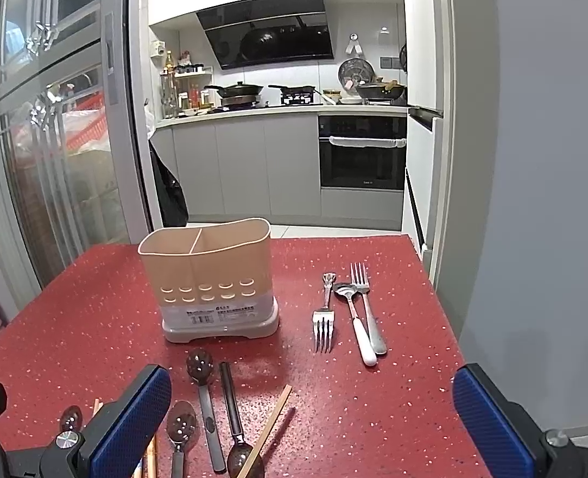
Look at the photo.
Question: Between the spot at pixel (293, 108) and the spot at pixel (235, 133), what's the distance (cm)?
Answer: About 42.1 cm

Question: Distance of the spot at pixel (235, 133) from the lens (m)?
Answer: About 2.092 m

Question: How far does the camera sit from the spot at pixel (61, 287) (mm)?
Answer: About 570 mm

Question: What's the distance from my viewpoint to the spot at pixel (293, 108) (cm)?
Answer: About 192.0 cm

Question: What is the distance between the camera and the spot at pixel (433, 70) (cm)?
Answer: About 54.9 cm

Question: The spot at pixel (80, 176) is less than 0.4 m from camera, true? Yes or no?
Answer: No

